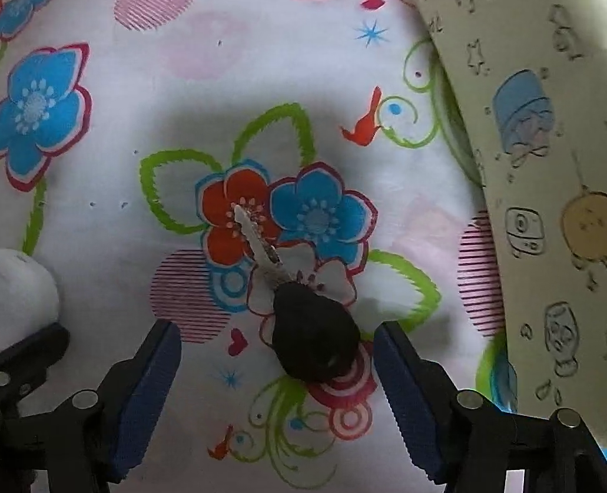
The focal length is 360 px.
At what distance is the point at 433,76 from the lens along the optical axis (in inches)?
5.95

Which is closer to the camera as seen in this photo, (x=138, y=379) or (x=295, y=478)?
(x=138, y=379)

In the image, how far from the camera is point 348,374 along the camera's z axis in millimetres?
135

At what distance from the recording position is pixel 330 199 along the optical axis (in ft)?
0.470

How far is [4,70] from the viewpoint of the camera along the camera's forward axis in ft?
0.513

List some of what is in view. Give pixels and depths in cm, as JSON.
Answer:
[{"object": "fabric bin", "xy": [574, 162], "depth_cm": 7.6}, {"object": "key", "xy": [297, 309], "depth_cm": 13.5}]

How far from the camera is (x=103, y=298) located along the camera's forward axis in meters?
0.138

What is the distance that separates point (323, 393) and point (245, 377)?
31 millimetres

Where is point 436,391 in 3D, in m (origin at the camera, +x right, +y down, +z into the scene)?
(0.034, 0.036, 0.082)

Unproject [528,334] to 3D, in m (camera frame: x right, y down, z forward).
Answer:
(0.081, 0.032, 0.109)

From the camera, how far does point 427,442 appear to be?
0.073 meters

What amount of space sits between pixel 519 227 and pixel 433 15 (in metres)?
0.105

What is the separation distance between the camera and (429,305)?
13.8 centimetres

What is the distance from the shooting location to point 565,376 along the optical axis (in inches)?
3.42

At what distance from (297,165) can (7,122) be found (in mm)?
175

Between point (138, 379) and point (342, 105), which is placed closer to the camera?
point (138, 379)

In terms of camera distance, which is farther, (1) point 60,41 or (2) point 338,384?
(1) point 60,41

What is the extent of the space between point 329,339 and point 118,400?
0.079 m
